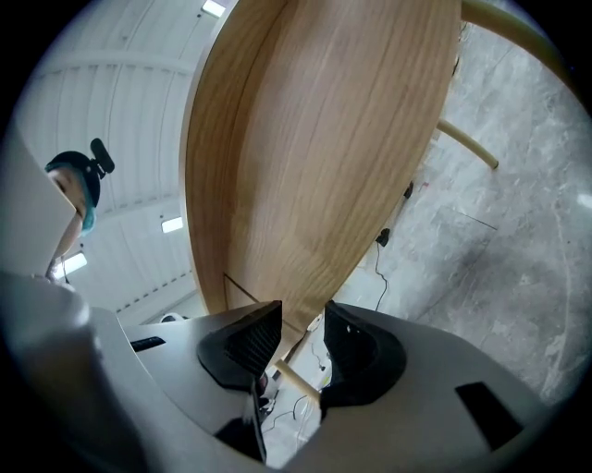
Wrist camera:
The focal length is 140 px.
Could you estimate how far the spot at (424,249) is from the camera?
54.3 centimeters
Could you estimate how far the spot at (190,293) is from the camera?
256.6 centimeters
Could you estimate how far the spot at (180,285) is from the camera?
252.0 centimeters
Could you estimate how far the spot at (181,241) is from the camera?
231.6 centimeters
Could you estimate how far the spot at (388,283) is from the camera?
73.6 centimeters
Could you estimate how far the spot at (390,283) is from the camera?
70.5 centimeters
